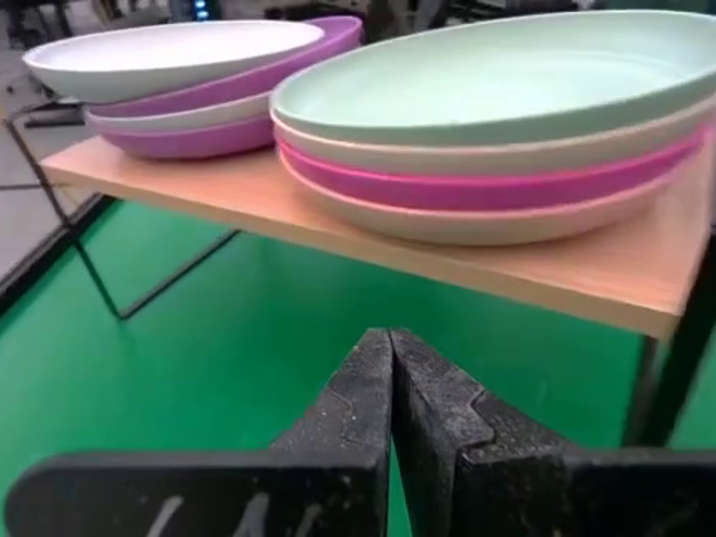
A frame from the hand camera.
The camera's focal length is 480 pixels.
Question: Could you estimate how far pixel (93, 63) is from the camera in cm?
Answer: approx. 34 cm

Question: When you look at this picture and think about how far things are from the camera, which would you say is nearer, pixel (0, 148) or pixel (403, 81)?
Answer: pixel (403, 81)

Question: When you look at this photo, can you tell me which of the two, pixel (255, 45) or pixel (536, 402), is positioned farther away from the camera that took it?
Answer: pixel (255, 45)

